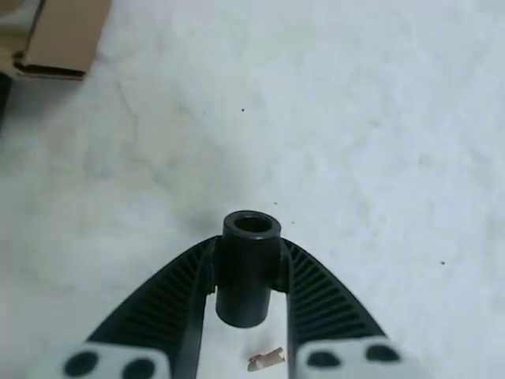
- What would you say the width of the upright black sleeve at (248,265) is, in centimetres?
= 2.2
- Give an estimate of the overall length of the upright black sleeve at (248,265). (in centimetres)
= 4.0
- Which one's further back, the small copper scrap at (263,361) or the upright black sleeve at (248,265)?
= small copper scrap
